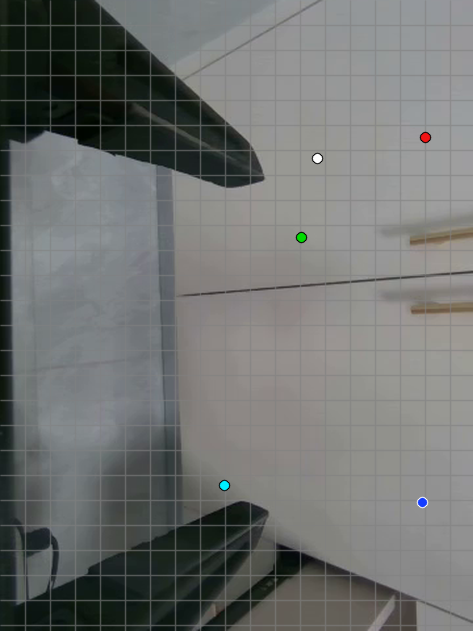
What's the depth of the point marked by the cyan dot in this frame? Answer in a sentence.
It's 0.792 m away.
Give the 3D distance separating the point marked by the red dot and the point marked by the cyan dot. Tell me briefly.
Around 0.648 m.
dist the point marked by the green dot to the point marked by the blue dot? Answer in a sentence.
That's roughly 0.394 m.
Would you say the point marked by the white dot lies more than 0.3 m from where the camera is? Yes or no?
Yes.
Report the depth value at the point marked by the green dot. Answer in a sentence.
Its depth is about 0.643 m.
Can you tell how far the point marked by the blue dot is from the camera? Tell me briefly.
Depth: 0.545 m.
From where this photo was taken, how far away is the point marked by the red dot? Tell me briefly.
Somewhere near 0.515 m.
